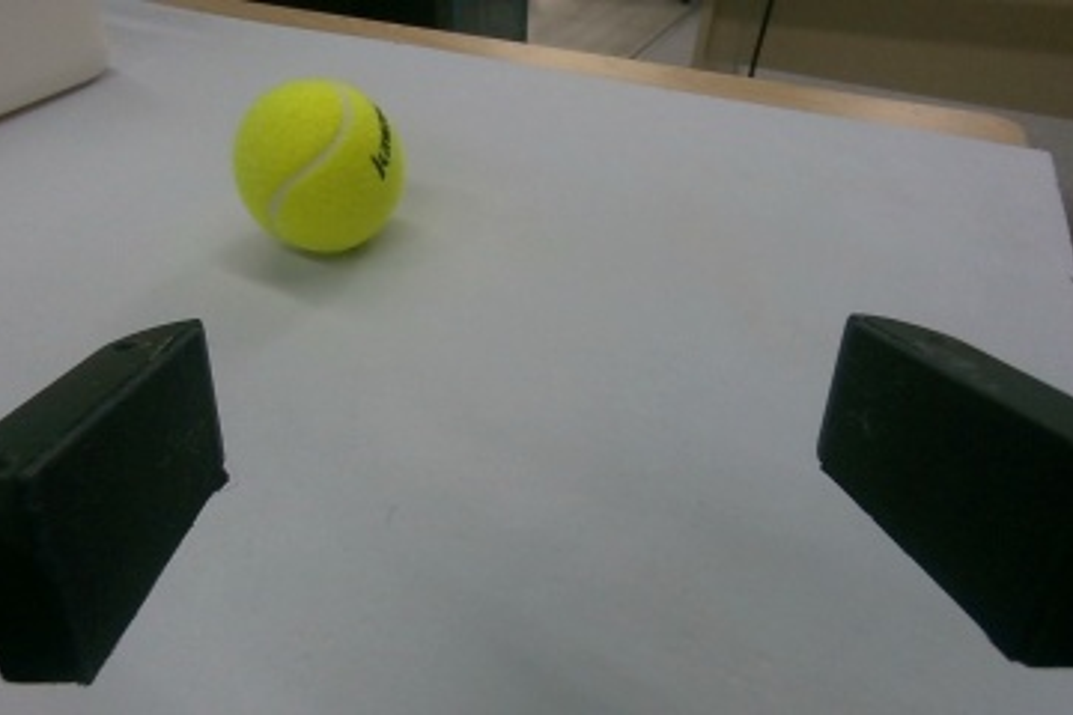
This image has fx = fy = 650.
What would you say the width of the ball is? Reply in plain English.
Roughly 6.3 centimetres.
From the camera, how far is the ball? Reply in plain English.
Roughly 23.1 centimetres.
